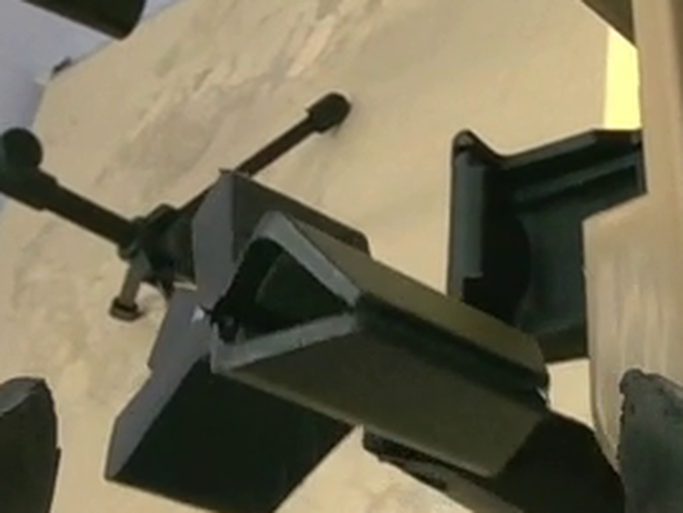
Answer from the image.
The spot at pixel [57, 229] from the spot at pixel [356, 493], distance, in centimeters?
43.5 cm
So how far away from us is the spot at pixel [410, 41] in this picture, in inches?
22.3 in
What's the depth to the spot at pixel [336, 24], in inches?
24.9 in
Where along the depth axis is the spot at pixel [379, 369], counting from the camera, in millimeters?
135 mm
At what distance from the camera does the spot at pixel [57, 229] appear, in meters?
0.811 m
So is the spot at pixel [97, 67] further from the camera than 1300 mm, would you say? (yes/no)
no
